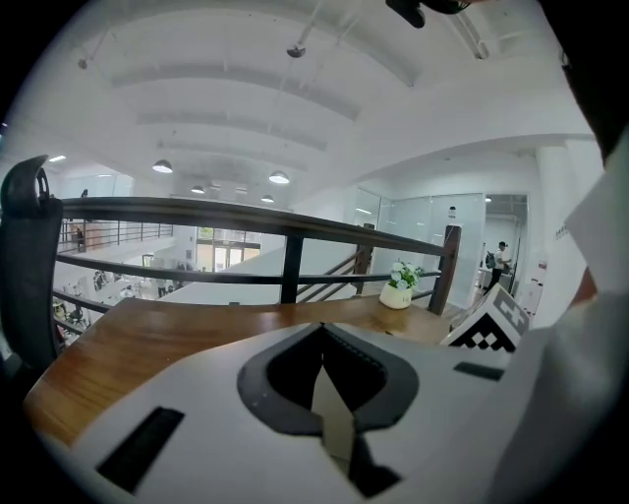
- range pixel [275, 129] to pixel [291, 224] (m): 4.37
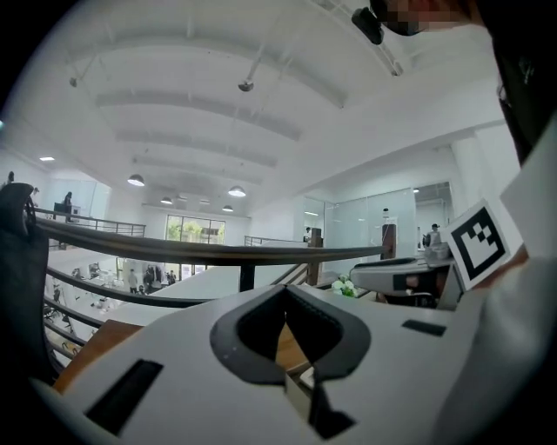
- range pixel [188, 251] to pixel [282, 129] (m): 3.65
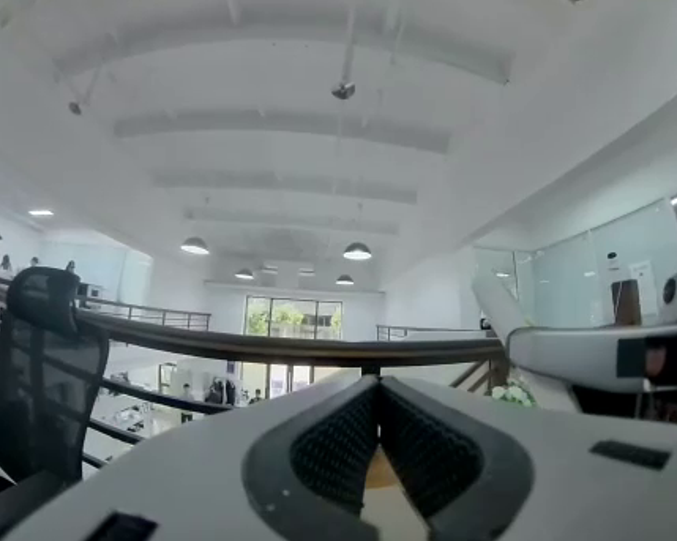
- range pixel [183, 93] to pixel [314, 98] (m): 1.83
